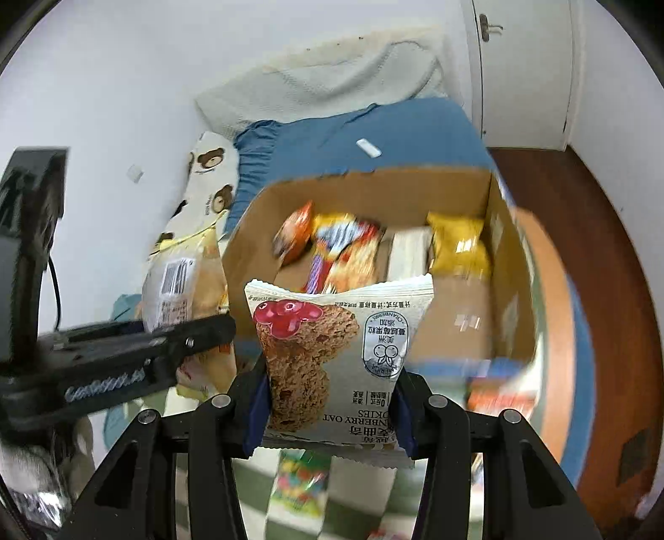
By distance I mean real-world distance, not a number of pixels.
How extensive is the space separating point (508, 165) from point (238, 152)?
1655 mm

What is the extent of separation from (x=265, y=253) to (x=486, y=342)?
1.006 ft

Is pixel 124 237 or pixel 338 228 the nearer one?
pixel 338 228

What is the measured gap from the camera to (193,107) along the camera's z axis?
1.20m

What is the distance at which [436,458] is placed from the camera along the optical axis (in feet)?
0.16

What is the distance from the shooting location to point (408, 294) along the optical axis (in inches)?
3.40

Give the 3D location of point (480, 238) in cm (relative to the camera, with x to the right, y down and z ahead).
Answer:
(19.3, -4.3, 30.0)

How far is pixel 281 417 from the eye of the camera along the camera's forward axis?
0.307ft

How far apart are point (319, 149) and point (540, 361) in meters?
1.17

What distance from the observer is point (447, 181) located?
29.1 centimetres

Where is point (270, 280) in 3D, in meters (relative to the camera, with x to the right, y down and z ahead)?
(-0.089, 0.014, 0.370)

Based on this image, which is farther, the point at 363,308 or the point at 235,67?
the point at 235,67

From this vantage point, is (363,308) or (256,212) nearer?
(363,308)

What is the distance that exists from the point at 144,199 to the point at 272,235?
0.99 metres

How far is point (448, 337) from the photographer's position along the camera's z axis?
0.837ft

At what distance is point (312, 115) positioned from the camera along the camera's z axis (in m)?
1.30

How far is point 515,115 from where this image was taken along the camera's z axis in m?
1.16

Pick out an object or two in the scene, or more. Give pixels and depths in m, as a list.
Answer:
- grey cranberry oat cookie pouch (335, 356): 0.088 m
